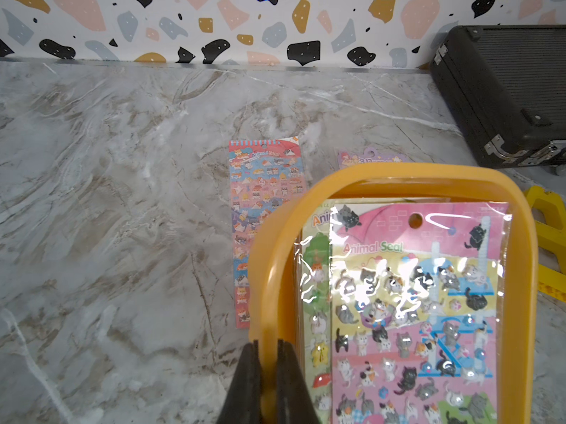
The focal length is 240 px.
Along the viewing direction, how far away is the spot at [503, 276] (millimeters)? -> 133 mm
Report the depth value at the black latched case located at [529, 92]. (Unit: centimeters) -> 31.6 cm
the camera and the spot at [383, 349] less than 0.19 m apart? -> yep
